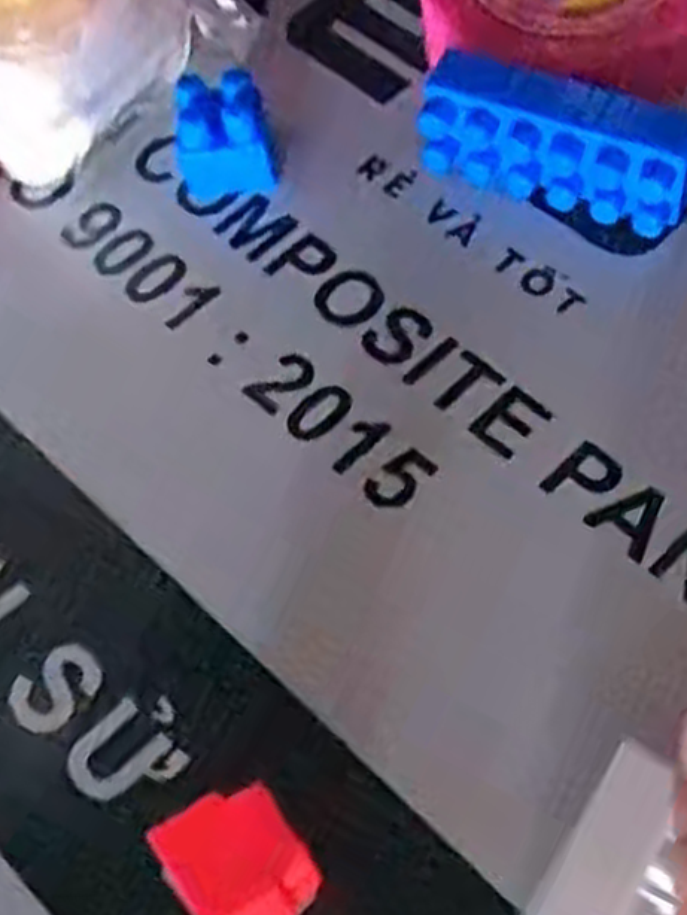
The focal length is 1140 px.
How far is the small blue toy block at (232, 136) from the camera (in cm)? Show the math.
Endpoints: (228, 69), (227, 198)
Physical span ≈ 2.9 cm
Span in the image = √((228 - 227)² + (198 - 69)²) = 129 px
Distance from the camera = focal length · physical span / span in the image = 1140 · 2.9 / 129 = 25.6 cm
